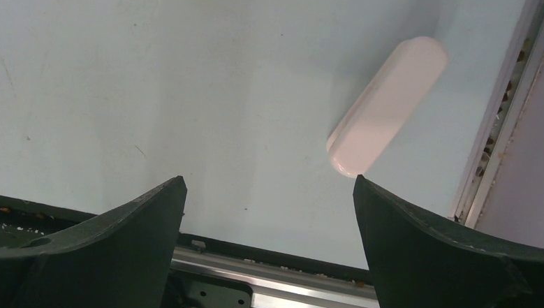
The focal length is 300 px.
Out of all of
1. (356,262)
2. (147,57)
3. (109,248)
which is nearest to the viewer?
(109,248)

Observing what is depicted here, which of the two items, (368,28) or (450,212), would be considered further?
(450,212)

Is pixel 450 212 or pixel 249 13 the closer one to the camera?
pixel 249 13

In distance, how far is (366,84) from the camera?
9.23 inches

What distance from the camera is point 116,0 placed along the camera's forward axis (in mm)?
239

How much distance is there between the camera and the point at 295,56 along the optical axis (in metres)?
0.235

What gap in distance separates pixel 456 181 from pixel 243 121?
185mm

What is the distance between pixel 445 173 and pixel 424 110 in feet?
0.190

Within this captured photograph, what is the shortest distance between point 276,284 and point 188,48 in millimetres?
235

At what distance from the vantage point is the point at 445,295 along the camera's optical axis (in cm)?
7.2

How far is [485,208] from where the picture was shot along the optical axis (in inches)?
11.78

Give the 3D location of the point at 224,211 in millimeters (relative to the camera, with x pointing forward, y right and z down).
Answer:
(288, -45, 55)

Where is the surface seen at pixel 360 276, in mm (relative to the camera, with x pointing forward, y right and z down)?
(293, 86, 119)

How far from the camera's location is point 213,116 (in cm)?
26.0

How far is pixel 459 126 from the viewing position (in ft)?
0.770

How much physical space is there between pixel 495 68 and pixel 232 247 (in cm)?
27.0

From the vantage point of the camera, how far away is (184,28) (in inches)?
9.44

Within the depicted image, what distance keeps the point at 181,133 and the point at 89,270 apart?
0.207 metres

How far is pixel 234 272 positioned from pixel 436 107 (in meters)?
0.240

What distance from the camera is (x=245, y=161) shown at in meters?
0.269

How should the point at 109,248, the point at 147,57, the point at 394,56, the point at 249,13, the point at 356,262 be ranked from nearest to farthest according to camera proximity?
the point at 109,248, the point at 394,56, the point at 249,13, the point at 147,57, the point at 356,262

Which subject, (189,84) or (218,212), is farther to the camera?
(218,212)

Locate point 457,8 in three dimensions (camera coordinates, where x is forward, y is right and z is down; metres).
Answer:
(0.210, 0.132, -0.103)
